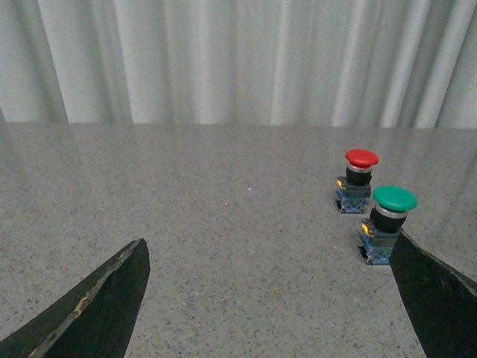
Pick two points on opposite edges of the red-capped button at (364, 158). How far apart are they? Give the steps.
Real size: about 3.6 cm
Edge pixels: (345, 154), (377, 162)
Size in pixels = sqrt((377 - 345)^2 + (162 - 154)^2) = 33 px
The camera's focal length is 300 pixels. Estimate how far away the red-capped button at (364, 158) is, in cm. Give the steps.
Depth = focal length * real size / size in pixels = 300 * 3.6 / 33 = 32.7 cm
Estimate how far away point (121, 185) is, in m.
0.44
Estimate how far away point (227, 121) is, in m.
0.69
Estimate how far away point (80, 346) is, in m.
0.06
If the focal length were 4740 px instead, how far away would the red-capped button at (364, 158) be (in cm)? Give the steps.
Depth = focal length * real size / size in pixels = 4740 * 3.6 / 33 = 517.1 cm
